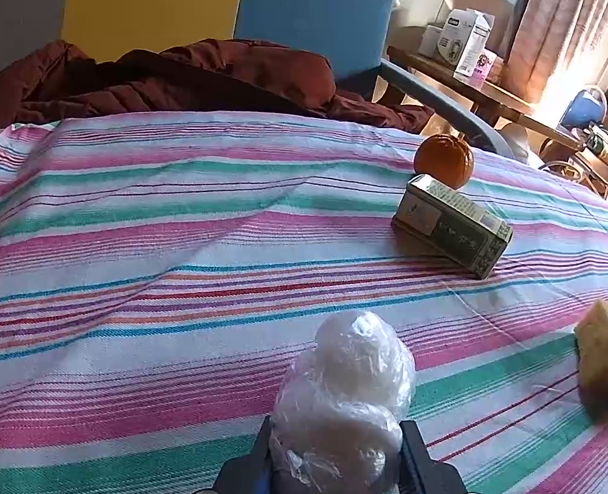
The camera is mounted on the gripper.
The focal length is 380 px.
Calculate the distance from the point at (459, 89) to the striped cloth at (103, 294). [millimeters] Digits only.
984
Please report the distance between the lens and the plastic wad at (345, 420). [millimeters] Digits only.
90
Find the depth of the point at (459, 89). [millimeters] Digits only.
878
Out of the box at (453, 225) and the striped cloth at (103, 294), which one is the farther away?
box
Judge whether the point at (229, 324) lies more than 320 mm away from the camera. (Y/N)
N
